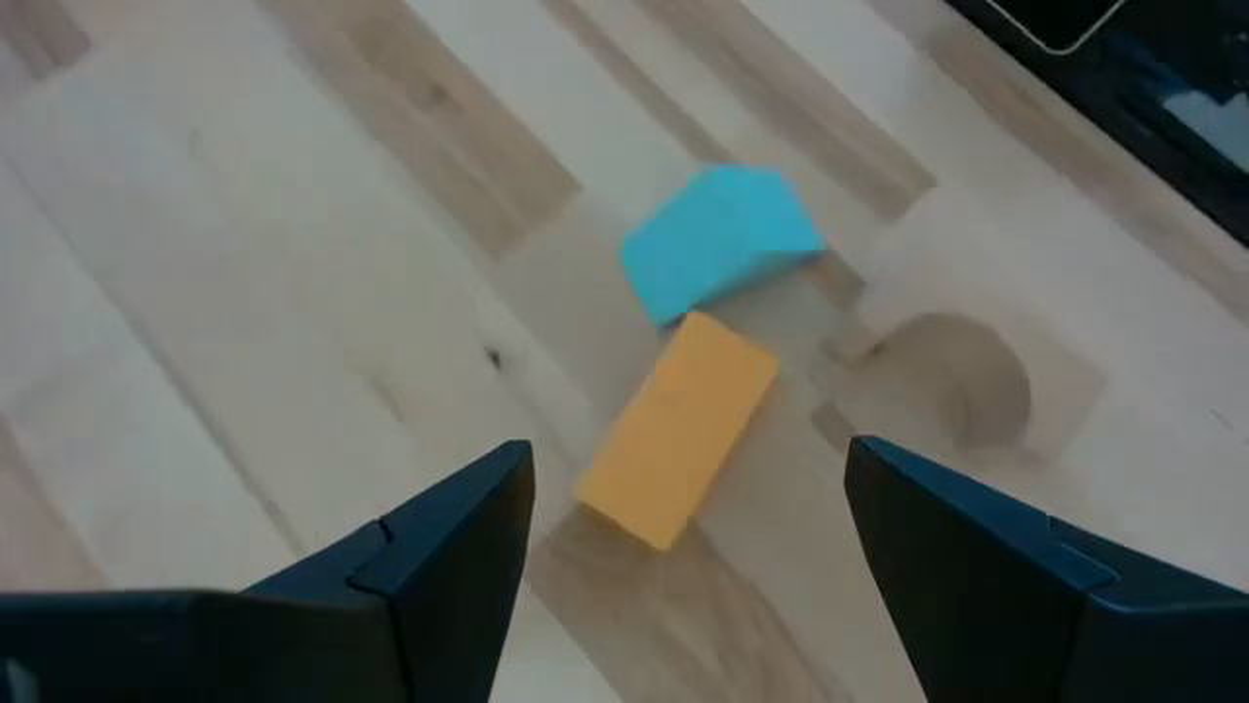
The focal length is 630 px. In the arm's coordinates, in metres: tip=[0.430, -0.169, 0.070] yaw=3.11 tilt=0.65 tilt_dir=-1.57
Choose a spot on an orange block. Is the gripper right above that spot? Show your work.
Orange block: at (680, 430)
Where the gripper would land: (676, 496)
Gap right in the picture ≈ 0.001 m
Gap up in the picture ≈ 0.017 m
Picture right, in the arm's axes = (cos(yaw), sin(yaw)) = (cos(3.11), sin(3.11)) = (-1.000, 0.032)
Picture up, in the arm's axes = (-sin(yaw), cos(yaw)) = (-0.032, -1.000)
Move = gap right × picture right + gap up × picture up = 0.001 × (-1.000, 0.032) + 0.017 × (-0.032, -1.000) = (-0.002, -0.017) m
Target = tip + move = (0.430, -0.169) + (-0.002, -0.017) = (0.428, -0.186) m
Length of the move = √((-0.002)² + (-0.017)²) = 0.017 m
Lined up (within 0.02 m)? 0.017 < 0.02, so yes
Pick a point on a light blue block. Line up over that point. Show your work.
Light blue block: at (721, 239)
Where the gripper would land: (676, 496)
Gap right in the picture ≈ 0.014 m
Gap up in the picture ≈ 0.069 m
Picture right, in the arm's axes = (cos(yaw), sin(yaw)) = (cos(3.11), sin(3.11)) = (-1.000, 0.032)
Picture up, in the arm's axes = (-sin(yaw), cos(yaw)) = (-0.032, -1.000)
Move = gap right × picture right + gap up × picture up = 0.014 × (-1.000, 0.032) + 0.069 × (-0.032, -1.000) = (-0.016, -0.069) m
Target = tip + move = (0.430, -0.169) + (-0.016, -0.069) = (0.414, -0.238) m
Length of the move = √((-0.016)² + (-0.069)²) = 0.071 m
Lined up before the move (within 0.02 m)? 0.071 ≥ 0.02, so no
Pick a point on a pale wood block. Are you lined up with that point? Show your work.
Pale wood block: at (945, 372)
Where the gripper would land: (676, 496)
Gap right in the picture ≈ 0.082 m
Gap up in the picture ≈ 0.038 m
Picture right, in the arm's axes = (cos(yaw), sin(yaw)) = (cos(3.11), sin(3.11)) = (-1.000, 0.032)
Picture up, in the arm's axes = (-sin(yaw), cos(yaw)) = (-0.032, -1.000)
Move = gap right × picture right + gap up × picture up = 0.082 × (-1.000, 0.032) + 0.038 × (-0.032, -1.000) = (-0.083, -0.035) m
Target = tip + move = (0.430, -0.169) + (-0.083, -0.035) = (0.347, -0.204) m
Length of the move = √((-0.083)² + (-0.035)²) = 0.090 m
Lined up (within 0.02 m)? 0.090 ≥ 0.02, so no
